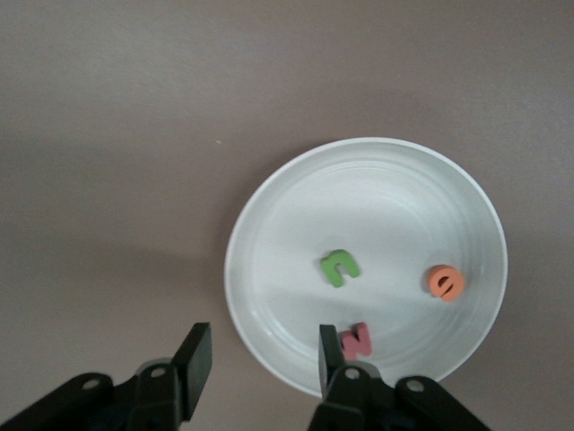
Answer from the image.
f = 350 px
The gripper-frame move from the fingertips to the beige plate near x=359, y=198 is 6.2 cm right, 6.2 cm up and 9.5 cm forward.
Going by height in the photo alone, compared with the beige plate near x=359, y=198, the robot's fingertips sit lower.
